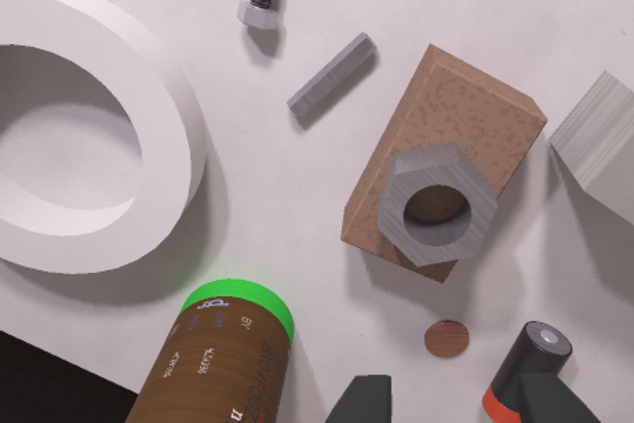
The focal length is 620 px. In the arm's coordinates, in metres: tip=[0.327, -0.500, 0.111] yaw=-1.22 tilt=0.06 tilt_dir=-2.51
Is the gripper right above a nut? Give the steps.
Nut: pixel (444, 232)
Going straight down, the gripper lands at: (422, 170)
Offset right in the picture ≈ 0.007 m
Offset up in the picture ≈ -0.021 m
Picture right, in the arm's axes = (cos(yaw), sin(yaw)) = (cos(-1.22), sin(-1.22)) = (0.344, -0.939)
Picture up, in the arm's axes = (-sin(yaw), cos(yaw)) = (0.939, 0.344)
Move = offset right × picture right + offset up × picture up = 0.007 × (0.344, -0.939) + (-0.021) × (0.939, 0.344) = (-0.017, -0.014) m
Goal = tip + move = (0.327, -0.500) + (-0.017, -0.014) = (0.310, -0.514) m
Distance to move = √((-0.017)² + (-0.014)²) = 0.022 m
Lined up (within 0.02 m)? 0.022 ≥ 0.02, so no
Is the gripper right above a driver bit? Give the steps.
Driver bit: pixel (331, 75)
Going straight down, the gripper lands at: (422, 170)
Offset right in the picture ≈ -0.035 m
Offset up in the picture ≈ 0.031 m
Picture right, in the arm's axes = (cos(yaw), sin(yaw)) = (cos(-1.22), sin(-1.22)) = (0.344, -0.939)
Picture up, in the arm's axes = (-sin(yaw), cos(yaw)) = (0.939, 0.344)
Move = offset right × picture right + offset up × picture up = -0.035 × (0.344, -0.939) + 0.031 × (0.939, 0.344) = (0.017, 0.044) m
Goal = tip + move = (0.327, -0.500) + (0.017, 0.044) = (0.344, -0.456) m
Distance to move = √(0.017² + 0.044²) = 0.047 m
Lined up (within 0.02 m)? 0.047 ≥ 0.02, so no
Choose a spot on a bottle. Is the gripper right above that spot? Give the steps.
Bottle: pixel (207, 400)
Going straight down, the gripper lands at: (422, 170)
Offset right in the picture ≈ -0.080 m
Offset up in the picture ≈ -0.068 m
Picture right, in the arm's axes = (cos(yaw), sin(yaw)) = (cos(-1.22), sin(-1.22)) = (0.344, -0.939)
Picture up, in the arm's axes = (-sin(yaw), cos(yaw)) = (0.939, 0.344)
Move = offset right × picture right + offset up × picture up = -0.080 × (0.344, -0.939) + (-0.068) × (0.939, 0.344) = (-0.091, 0.052) m
Goal = tip + move = (0.327, -0.500) + (-0.091, 0.052) = (0.236, -0.448) m
Distance to move = √((-0.091)² + 0.052²) = 0.105 m
Lined up (within 0.02 m)? 0.105 ≥ 0.02, so no
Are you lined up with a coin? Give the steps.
Coin: pixel (447, 338)
Going straight down, the gripper lands at: (422, 170)
Offset right in the picture ≈ 0.015 m
Offset up in the picture ≈ -0.102 m
Picture right, in the arm's axes = (cos(yaw), sin(yaw)) = (cos(-1.22), sin(-1.22)) = (0.344, -0.939)
Picture up, in the arm's axes = (-sin(yaw), cos(yaw)) = (0.939, 0.344)
Move = offset right × picture right + offset up × picture up = 0.015 × (0.344, -0.939) + (-0.102) × (0.939, 0.344) = (-0.091, -0.049) m
Goal = tip + move = (0.327, -0.500) + (-0.091, -0.049) = (0.236, -0.549) m
Distance to move = √((-0.091)² + (-0.049)²) = 0.103 m
Lined up (within 0.02 m)? 0.103 ≥ 0.02, so no
